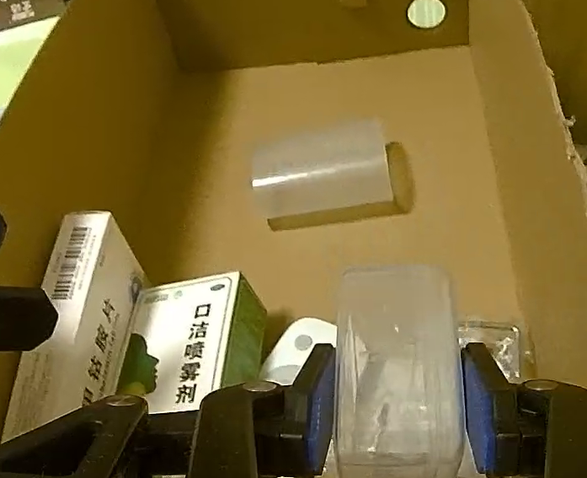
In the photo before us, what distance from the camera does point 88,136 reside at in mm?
308

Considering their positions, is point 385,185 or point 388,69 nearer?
point 385,185

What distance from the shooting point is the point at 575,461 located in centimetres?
7.0

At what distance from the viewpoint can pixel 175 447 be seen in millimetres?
89

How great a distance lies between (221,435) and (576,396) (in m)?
0.06

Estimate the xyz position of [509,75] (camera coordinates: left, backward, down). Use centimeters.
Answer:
(-9.4, -26.0, -7.2)

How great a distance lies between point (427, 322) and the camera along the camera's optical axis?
135mm

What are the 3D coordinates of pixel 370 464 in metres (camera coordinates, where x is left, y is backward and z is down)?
(-0.013, -0.113, 0.042)

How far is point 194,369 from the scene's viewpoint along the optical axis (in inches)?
9.78

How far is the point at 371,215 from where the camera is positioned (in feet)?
1.10

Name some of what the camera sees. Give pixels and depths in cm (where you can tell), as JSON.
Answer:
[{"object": "small white oval gadget", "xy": [293, 353]}, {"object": "clear crinkly packet", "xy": [499, 341]}, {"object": "cardboard box", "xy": [562, 163], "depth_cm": 17.9}, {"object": "barcode", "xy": [65, 280], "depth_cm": 25.3}, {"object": "clear plastic container", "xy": [398, 374]}, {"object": "frosted plastic cup", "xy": [322, 176], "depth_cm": 32.4}]

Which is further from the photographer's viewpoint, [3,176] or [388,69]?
[388,69]

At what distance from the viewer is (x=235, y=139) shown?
0.39m

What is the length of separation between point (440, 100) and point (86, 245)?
0.23 meters

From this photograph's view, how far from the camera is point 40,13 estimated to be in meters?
0.55

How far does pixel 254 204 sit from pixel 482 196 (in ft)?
0.42

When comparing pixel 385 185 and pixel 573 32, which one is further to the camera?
pixel 573 32

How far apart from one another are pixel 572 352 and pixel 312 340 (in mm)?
126
